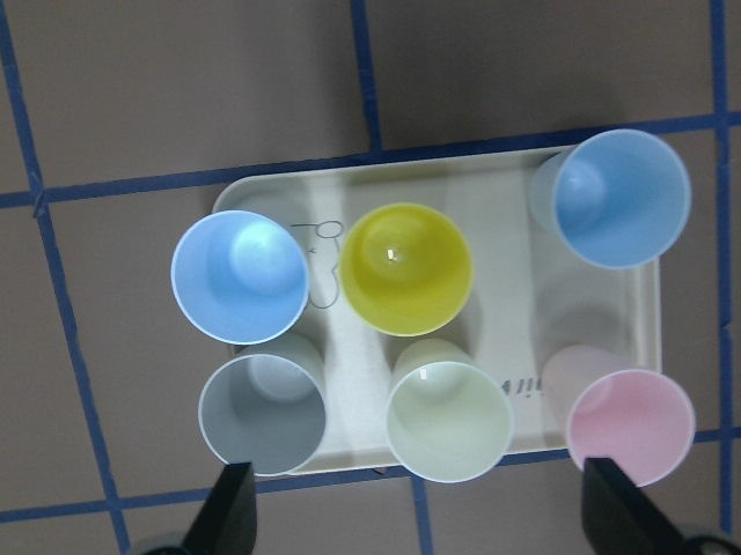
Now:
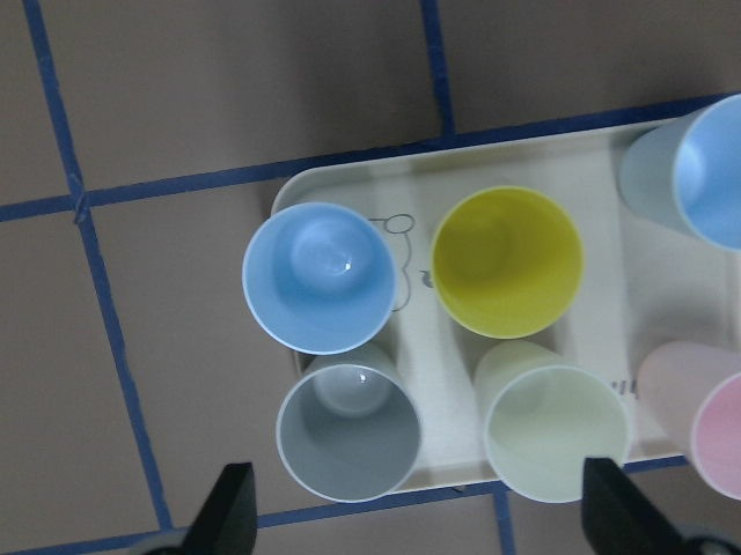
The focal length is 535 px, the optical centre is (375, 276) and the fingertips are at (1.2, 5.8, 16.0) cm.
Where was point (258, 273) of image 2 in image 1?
[189, 270]
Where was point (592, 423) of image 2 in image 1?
[484, 415]
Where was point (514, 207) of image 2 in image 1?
[421, 220]
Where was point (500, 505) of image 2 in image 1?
[418, 488]
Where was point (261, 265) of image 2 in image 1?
[192, 263]
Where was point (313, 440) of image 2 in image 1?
[241, 420]
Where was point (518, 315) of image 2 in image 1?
[417, 315]
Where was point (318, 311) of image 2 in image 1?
[248, 306]
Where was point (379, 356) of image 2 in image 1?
[306, 348]
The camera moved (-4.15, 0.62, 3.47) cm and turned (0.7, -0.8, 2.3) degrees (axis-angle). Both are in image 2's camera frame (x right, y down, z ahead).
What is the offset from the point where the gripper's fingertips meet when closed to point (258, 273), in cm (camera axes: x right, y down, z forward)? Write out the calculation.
In image 1: (189, 270)
Lens distortion: small
Without the rotation = (189, 270) rotated by (-0.7, 0.8, -2.3) degrees = (197, 284)
Disparity in x = 197 - 258 = -61 px
Pixels from centre = 197 - 375 = -178 px
Depth = (focal length * move right - pixels from centre * move ahead) / disparity = (535 * (-4.15) - (-178) * 3.47) / (-61) = (-2220.25 - (-617.66)) / (-61) = -1602.59 / (-61) = 26.3 cm
Right of the camera = (x - centre x) * depth / focal length = (258 - 375) * 26.3 / 535 = -5.8 cm
Down from the camera = (y - centre y) * depth / focal length = (273 - 276) * 26.3 / 535 = -0.1 cm
Offset = (right, down, depth) - fingertips = (-5.8, -0.1, 26.3) - (1.2, 5.8, 16.0) = (-7.0, -5.9, 10.3) cm
Is that point where the fingertips would close? no
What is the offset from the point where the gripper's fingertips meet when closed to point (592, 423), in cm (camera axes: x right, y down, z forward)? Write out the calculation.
In image 1: (484, 415)
Lens distortion: small
Without the rotation = (484, 415) rotated by (-0.7, 0.8, -2.3) degrees = (498, 418)
Disparity in x = 498 - 592 = -94 px
Pixels from centre = 498 - 375 = 123 px
Depth = (focal length * move right - pixels from centre * move ahead) / disparity = (535 * (-4.15) - 123 * 3.47) / (-94) = (-2220.25 - 426.81) / (-94) = -2647.06 / (-94) = 28.2 cm
Right of the camera = (x - centre x) * depth / focal length = (592 - 375) * 28.2 / 535 = 11.4 cm
Down from the camera = (y - centre y) * depth / focal length = (423 - 276) * 28.2 / 535 = 7.7 cm
Offset = (right, down, depth) - fingertips = (11.4, 7.7, 28.2) - (1.2, 5.8, 16.0) = (10.2, 1.9, 12.2) cm
Is that point where the fingertips would close? no
